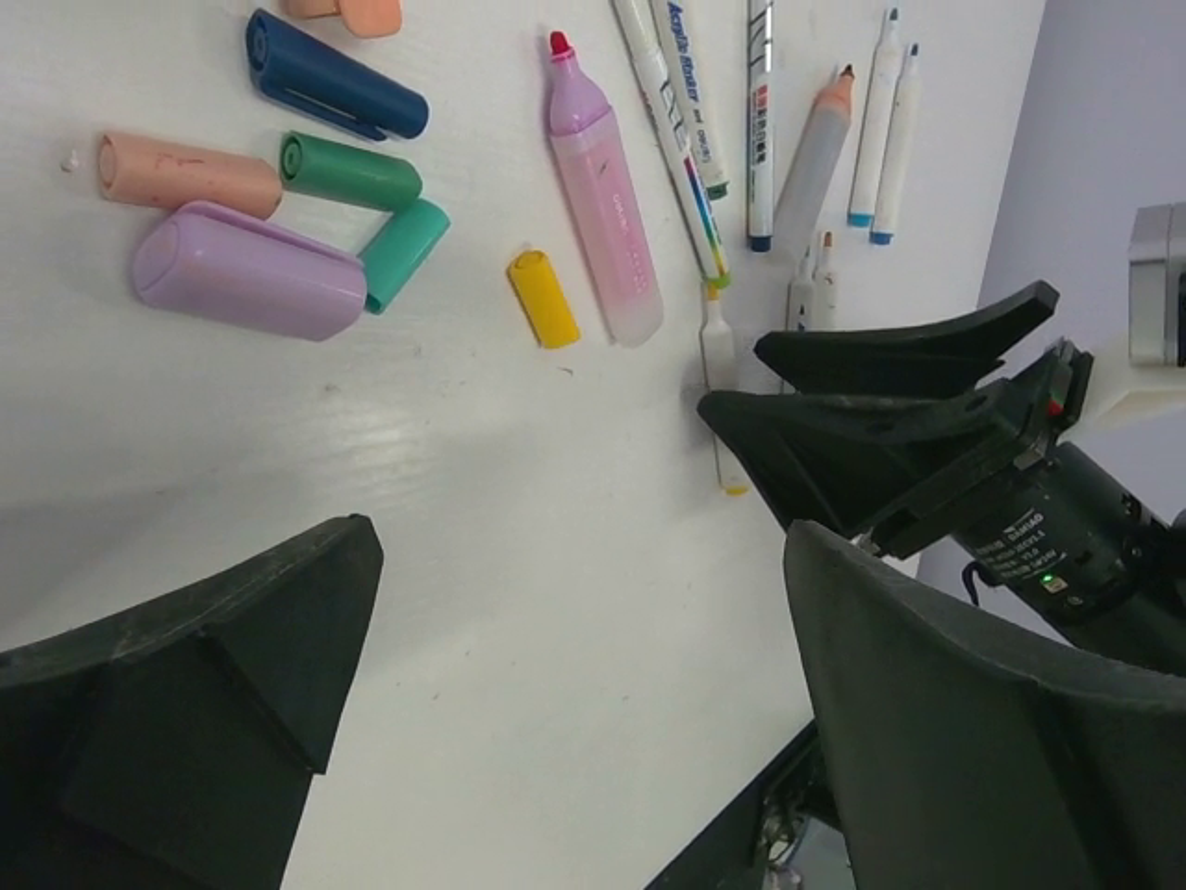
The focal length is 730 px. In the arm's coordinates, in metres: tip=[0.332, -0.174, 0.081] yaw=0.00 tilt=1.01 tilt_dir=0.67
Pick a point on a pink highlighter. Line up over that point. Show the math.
Pink highlighter: pixel (582, 121)
Spot straight below the gripper: (366, 452)
Error right in the image ≈ 0.073 m
Error up in the image ≈ 0.086 m
Image right, in the arm's axes = (cos(yaw), sin(yaw)) = (cos(0.00), sin(0.00)) = (1.000, 0.000)
Image up, in the arm's axes = (-sin(yaw), cos(yaw)) = (0.000, 1.000)
Move = error right × image right + error up × image up = 0.073 × (1.000, 0.000) + 0.086 × (0.000, 1.000) = (0.073, 0.086) m
Goal = tip + move = (0.332, -0.174) + (0.073, 0.086) = (0.405, -0.088) m
Length of the move = √(0.073² + 0.086²) = 0.113 m
Lined up to begin with (within 0.02 m)? 0.113 ≥ 0.02, so no
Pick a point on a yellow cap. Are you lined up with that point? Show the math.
Yellow cap: pixel (532, 277)
Spot straight below the gripper: (366, 452)
Error right in the image ≈ 0.057 m
Error up in the image ≈ 0.042 m
Image right, in the arm's axes = (cos(yaw), sin(yaw)) = (cos(0.00), sin(0.00)) = (1.000, 0.000)
Image up, in the arm's axes = (-sin(yaw), cos(yaw)) = (0.000, 1.000)
Move = error right × image right + error up × image up = 0.057 × (1.000, 0.000) + 0.042 × (0.000, 1.000) = (0.057, 0.042) m
Goal = tip + move = (0.332, -0.174) + (0.057, 0.042) = (0.389, -0.132) m
Length of the move = √(0.057² + 0.042²) = 0.071 m
Lined up (within 0.02 m)? 0.071 ≥ 0.02, so no
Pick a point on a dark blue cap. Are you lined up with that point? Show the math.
Dark blue cap: pixel (299, 73)
Spot straight below the gripper: (366, 452)
Error right in the image ≈ -0.014 m
Error up in the image ≈ 0.089 m
Image right, in the arm's axes = (cos(yaw), sin(yaw)) = (cos(0.00), sin(0.00)) = (1.000, 0.000)
Image up, in the arm's axes = (-sin(yaw), cos(yaw)) = (0.000, 1.000)
Move = error right × image right + error up × image up = -0.014 × (1.000, 0.000) + 0.089 × (0.000, 1.000) = (-0.014, 0.089) m
Goal = tip + move = (0.332, -0.174) + (-0.014, 0.089) = (0.318, -0.085) m
Length of the move = √((-0.014)² + 0.089²) = 0.090 m
Lined up (within 0.02 m)? 0.090 ≥ 0.02, so no
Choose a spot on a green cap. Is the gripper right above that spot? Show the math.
Green cap: pixel (319, 167)
Spot straight below the gripper: (366, 452)
Error right in the image ≈ -0.011 m
Error up in the image ≈ 0.071 m
Image right, in the arm's axes = (cos(yaw), sin(yaw)) = (cos(0.00), sin(0.00)) = (1.000, 0.000)
Image up, in the arm's axes = (-sin(yaw), cos(yaw)) = (0.000, 1.000)
Move = error right × image right + error up × image up = -0.011 × (1.000, 0.000) + 0.071 × (0.000, 1.000) = (-0.011, 0.071) m
Goal = tip + move = (0.332, -0.174) + (-0.011, 0.071) = (0.321, -0.103) m
Length of the move = √((-0.011)² + 0.071²) = 0.072 m
Lined up (within 0.02 m)? 0.072 ≥ 0.02, so no
